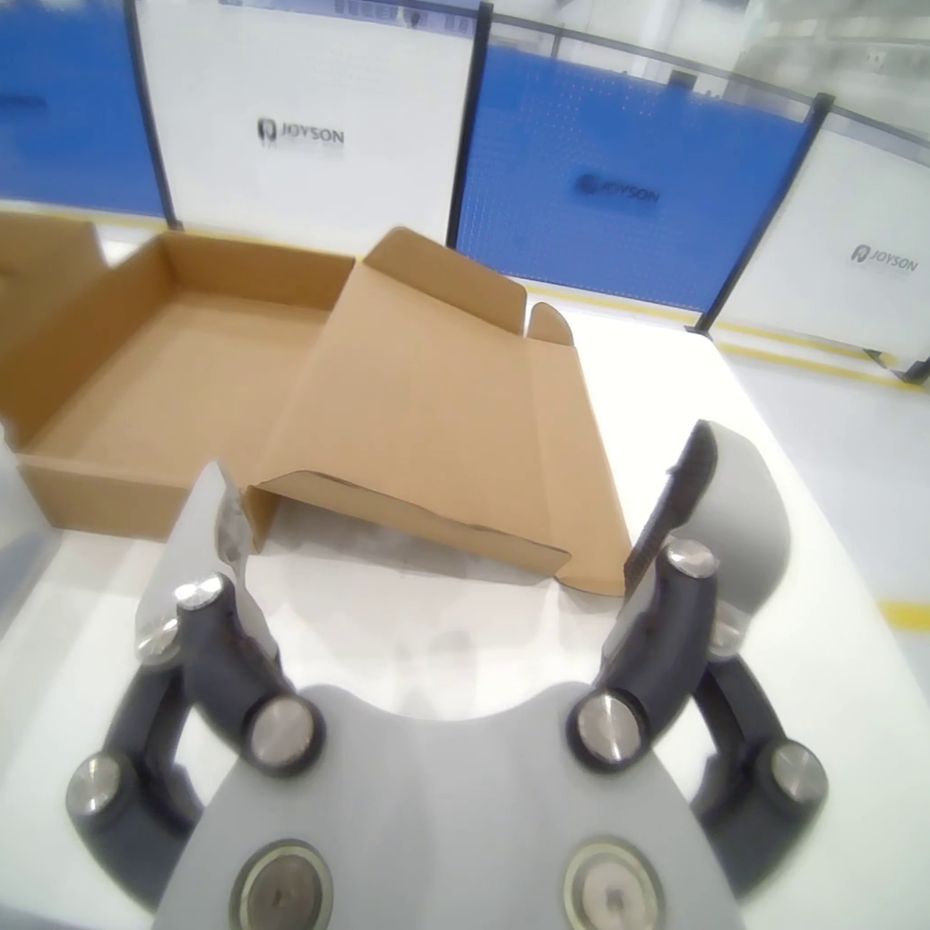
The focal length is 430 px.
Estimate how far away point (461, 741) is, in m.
0.057
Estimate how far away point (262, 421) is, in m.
0.367
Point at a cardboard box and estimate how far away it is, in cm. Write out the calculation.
Position in the image: (385, 389)
Edges: (14, 351), (594, 422)
Apparent size = sqrt((594 - 14)**2 + (422 - 351)**2) = 584 px
Real size ~ 48.5 cm
Depth = focal length * real size / apparent size = 430 * 48.5 / 584 = 35.7 cm
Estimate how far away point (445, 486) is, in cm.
30.2
